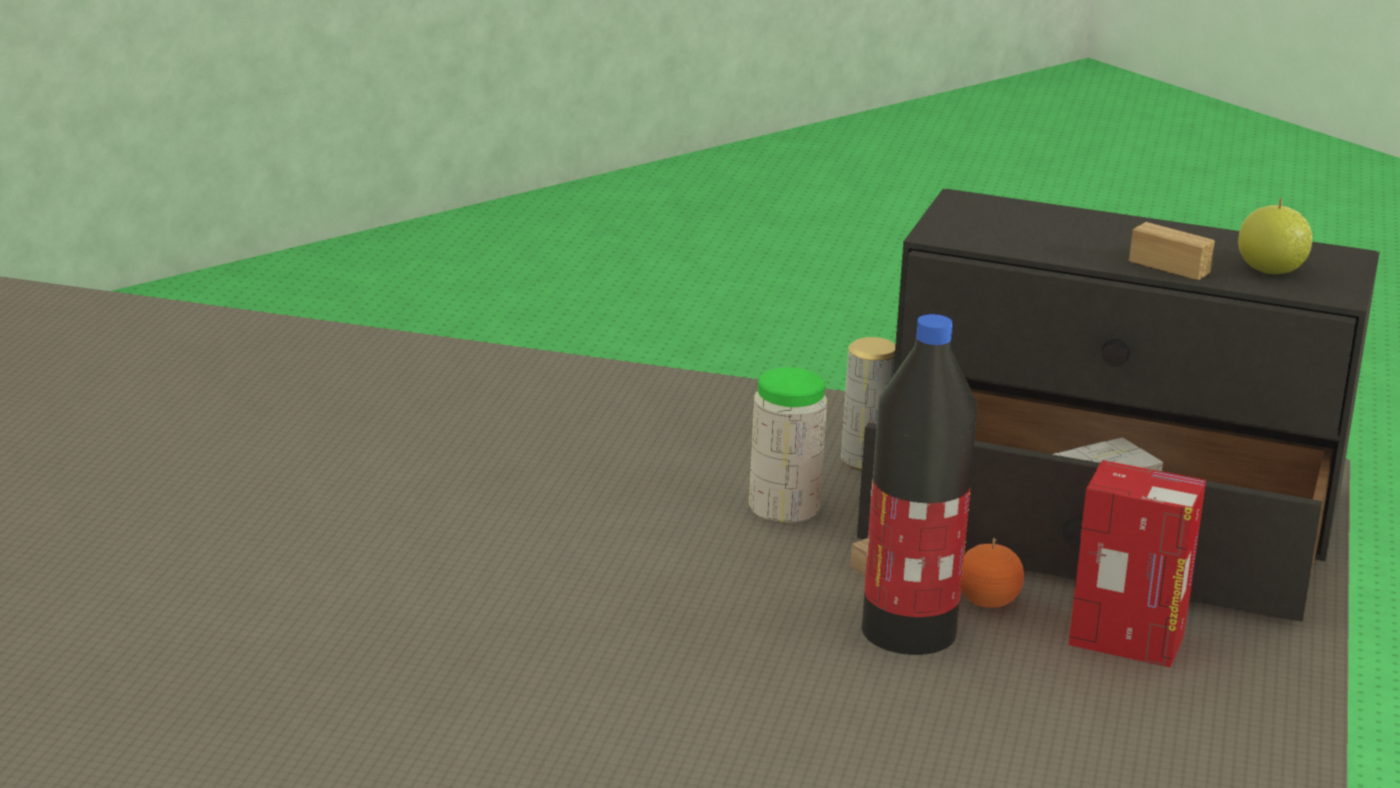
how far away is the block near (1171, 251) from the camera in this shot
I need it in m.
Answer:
Close to 2.34 m.
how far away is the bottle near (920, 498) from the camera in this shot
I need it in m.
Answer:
Close to 2.13 m.
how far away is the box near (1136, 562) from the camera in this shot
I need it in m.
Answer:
Close to 2.17 m.
